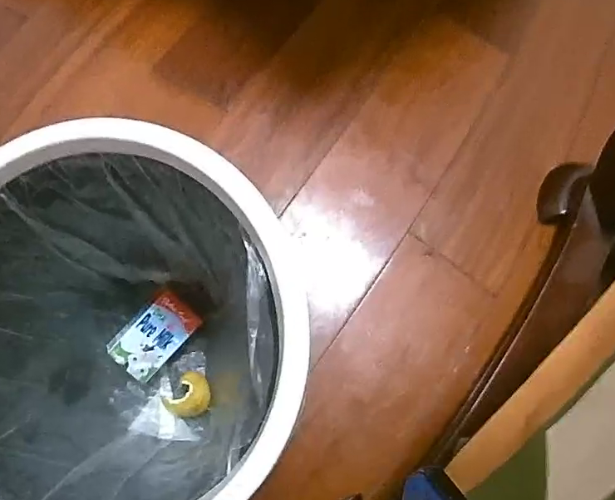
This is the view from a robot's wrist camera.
the depth at point [54, 150]? Answer in inches. Roughly is fine.
11 inches
Give me the depth of point [258, 309]. Answer in inches. Roughly is fine.
10 inches
What distance is there between point [33, 19] and point [456, 443]? Answer in inches. Roughly is fine.
30 inches
Tell me how far into the scene point [174, 361] sits, measured from the camera. Answer in inches. Roughly is fine.
19 inches
Which one is farther, camera-wise: point [456, 443] or point [384, 309]?
point [384, 309]
